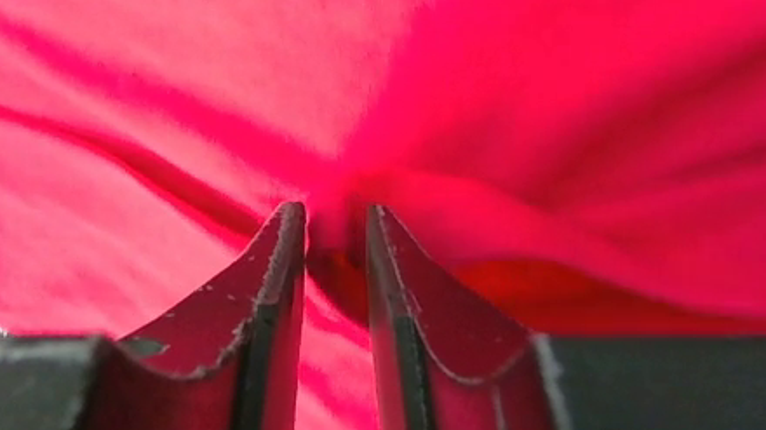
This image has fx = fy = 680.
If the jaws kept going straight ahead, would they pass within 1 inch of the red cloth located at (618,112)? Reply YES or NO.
NO

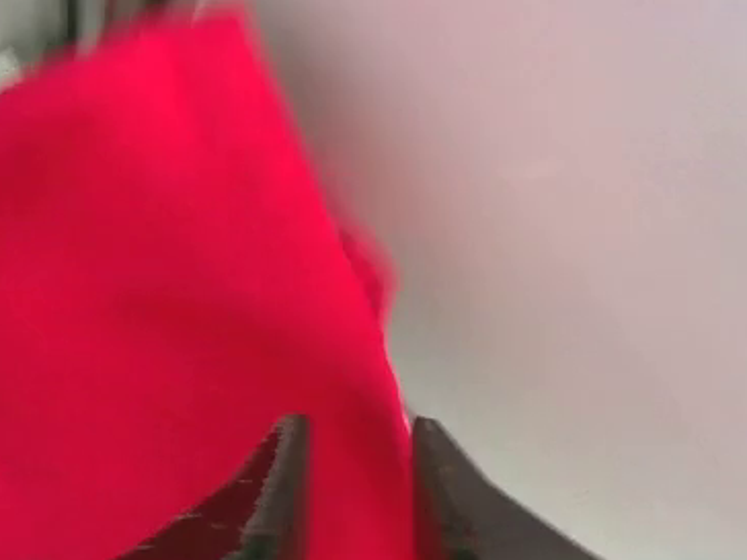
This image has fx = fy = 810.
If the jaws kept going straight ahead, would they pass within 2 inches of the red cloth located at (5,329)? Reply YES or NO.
NO

